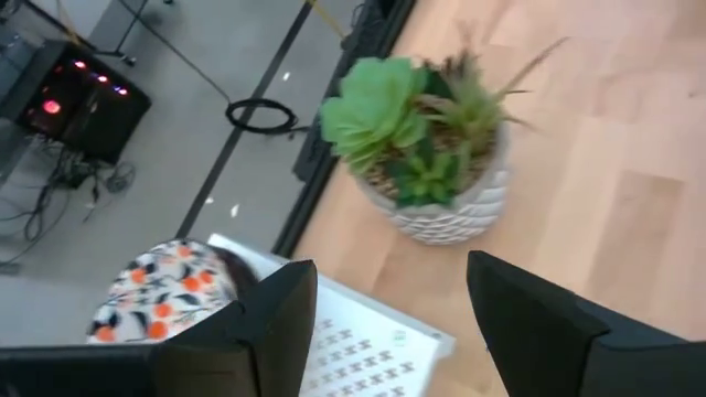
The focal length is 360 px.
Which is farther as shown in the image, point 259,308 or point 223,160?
point 223,160

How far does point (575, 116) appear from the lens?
37.5cm

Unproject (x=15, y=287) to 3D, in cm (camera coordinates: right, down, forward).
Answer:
(-191.4, 47.9, 199.2)

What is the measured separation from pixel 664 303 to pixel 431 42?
38.3 cm

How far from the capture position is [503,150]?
0.27m

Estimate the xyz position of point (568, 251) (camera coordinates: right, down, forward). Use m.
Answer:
(0.200, 0.047, 0.334)

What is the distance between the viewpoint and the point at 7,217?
6.730 feet

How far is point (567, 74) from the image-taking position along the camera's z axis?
1.292 feet

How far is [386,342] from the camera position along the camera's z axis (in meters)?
0.23

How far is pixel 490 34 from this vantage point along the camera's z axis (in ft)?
1.47

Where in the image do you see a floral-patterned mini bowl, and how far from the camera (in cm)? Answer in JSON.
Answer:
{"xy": [167, 289], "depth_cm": 24.7}

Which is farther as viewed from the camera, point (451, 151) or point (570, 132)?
point (570, 132)

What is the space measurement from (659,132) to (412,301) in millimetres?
291

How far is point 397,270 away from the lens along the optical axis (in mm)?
387

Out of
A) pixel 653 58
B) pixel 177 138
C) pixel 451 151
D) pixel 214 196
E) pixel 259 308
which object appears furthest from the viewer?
pixel 177 138

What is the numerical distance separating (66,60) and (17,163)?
28.37 inches

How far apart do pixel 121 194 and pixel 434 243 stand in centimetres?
206.6

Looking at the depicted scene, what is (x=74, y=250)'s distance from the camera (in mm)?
1912
